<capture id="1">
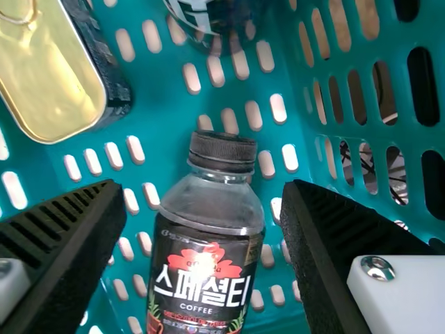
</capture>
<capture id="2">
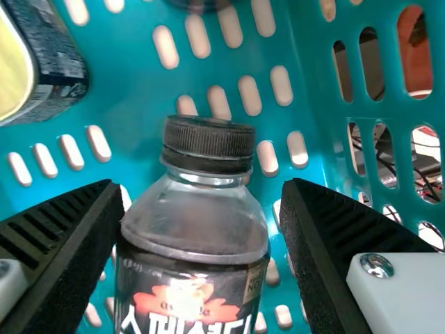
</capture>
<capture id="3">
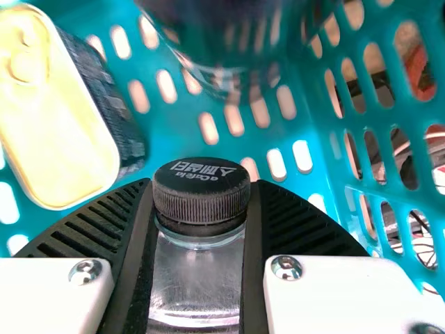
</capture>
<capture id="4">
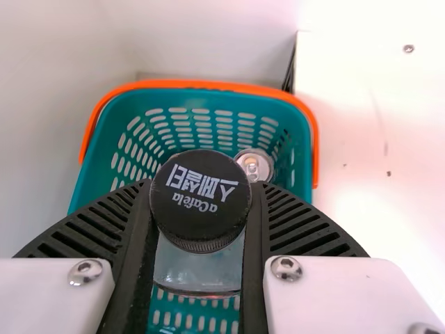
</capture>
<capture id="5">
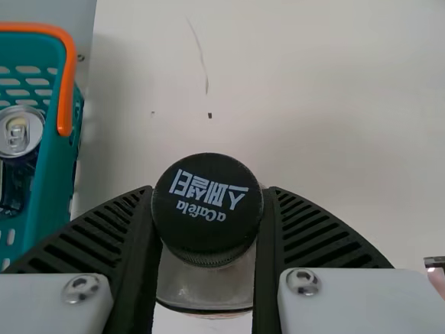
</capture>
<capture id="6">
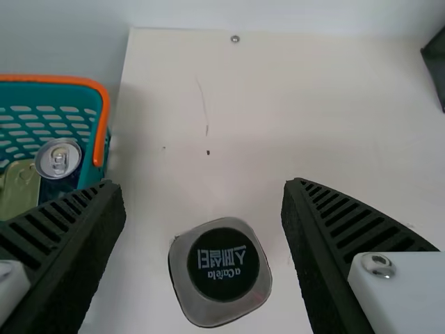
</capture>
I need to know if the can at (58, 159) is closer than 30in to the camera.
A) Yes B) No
A

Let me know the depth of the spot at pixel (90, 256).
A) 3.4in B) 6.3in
A

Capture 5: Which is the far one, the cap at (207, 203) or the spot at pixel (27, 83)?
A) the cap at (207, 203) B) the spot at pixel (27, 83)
B

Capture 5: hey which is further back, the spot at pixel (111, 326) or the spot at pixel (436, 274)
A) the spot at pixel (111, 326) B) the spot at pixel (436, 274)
B

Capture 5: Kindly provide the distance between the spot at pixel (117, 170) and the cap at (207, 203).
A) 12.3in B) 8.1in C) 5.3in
B

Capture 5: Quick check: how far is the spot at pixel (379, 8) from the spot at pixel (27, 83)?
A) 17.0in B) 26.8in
A

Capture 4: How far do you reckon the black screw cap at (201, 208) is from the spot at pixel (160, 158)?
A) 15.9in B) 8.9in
A

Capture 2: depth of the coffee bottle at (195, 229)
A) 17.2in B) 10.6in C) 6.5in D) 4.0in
D

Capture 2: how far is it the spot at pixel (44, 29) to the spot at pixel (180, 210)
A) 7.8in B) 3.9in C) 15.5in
B

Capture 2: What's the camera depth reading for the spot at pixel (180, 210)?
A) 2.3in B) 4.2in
B

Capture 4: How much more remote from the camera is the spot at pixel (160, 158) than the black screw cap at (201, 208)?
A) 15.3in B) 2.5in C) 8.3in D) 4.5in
A

